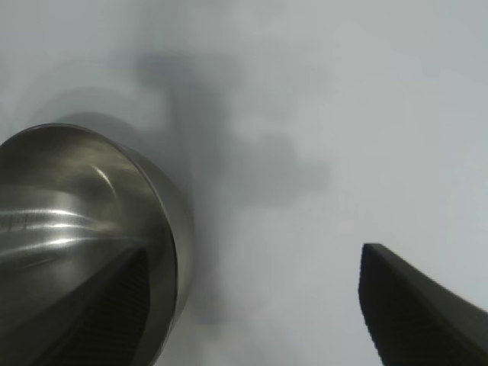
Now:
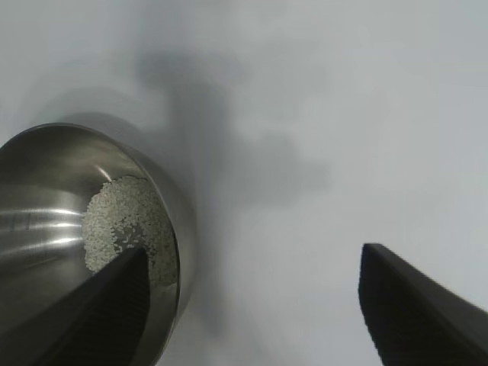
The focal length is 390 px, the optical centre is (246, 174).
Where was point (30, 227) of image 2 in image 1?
[27, 228]
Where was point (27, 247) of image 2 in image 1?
[24, 248]
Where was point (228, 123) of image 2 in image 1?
[226, 123]
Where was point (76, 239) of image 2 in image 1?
[74, 239]
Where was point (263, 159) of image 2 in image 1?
[261, 160]
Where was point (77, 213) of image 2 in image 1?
[75, 214]
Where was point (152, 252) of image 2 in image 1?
[151, 252]
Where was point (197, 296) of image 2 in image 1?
[195, 296]
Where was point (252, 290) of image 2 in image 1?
[249, 290]
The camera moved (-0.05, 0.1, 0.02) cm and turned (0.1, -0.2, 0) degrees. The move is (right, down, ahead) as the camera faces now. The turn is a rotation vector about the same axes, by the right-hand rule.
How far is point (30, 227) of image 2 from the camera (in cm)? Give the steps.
In image 1: (27, 228)
Lens distortion: small
Without the rotation = (27, 228) rotated by (-0.1, 0.2, 0) degrees = (29, 229)
Shift in y = 229 - 227 = 2 px, too small to triangulate
Depth ~ 32.7 cm
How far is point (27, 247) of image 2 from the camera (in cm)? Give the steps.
In image 1: (24, 248)
Lens distortion: small
Without the rotation = (24, 248) rotated by (-0.1, 0.2, 0) degrees = (26, 249)
Shift in y = 249 - 247 = 2 px, too small to triangulate
Depth ~ 32.6 cm
